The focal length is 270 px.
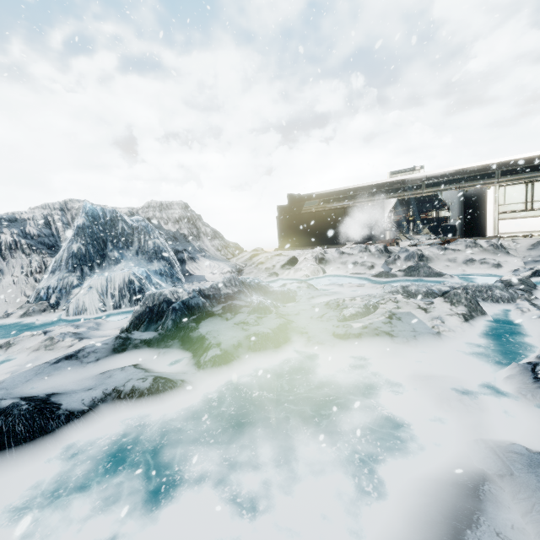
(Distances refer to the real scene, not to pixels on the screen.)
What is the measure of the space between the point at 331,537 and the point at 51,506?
2.87m

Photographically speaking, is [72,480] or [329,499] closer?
[329,499]

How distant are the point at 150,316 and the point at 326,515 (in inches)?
233

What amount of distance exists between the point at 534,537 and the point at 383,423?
5.26 ft

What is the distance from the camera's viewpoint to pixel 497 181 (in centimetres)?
1470

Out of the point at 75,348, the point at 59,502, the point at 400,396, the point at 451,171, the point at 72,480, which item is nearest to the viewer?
the point at 59,502

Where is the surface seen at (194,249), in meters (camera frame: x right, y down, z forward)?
(-5.37, -1.47, 19.20)

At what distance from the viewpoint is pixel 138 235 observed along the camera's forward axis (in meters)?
16.5

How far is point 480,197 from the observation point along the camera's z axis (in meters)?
15.0

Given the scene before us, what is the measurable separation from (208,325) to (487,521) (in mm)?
5442

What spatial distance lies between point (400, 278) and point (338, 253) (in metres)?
4.45

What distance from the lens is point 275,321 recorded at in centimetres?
641

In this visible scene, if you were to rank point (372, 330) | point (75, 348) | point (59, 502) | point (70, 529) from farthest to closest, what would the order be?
1. point (75, 348)
2. point (372, 330)
3. point (59, 502)
4. point (70, 529)

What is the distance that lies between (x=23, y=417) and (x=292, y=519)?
3.56m

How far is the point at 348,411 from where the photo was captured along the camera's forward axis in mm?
3850

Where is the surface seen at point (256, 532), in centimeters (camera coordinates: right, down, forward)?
(-11, 229, 235)

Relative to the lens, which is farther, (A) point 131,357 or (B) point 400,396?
(A) point 131,357

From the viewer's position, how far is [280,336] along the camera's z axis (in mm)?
5742

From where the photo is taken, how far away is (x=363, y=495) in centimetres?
263

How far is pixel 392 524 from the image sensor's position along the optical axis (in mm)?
2279

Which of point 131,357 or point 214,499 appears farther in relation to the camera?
point 131,357

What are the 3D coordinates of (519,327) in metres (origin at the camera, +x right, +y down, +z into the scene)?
(5.36, 1.24, 5.80)

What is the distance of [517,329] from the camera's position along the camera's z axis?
5781 mm
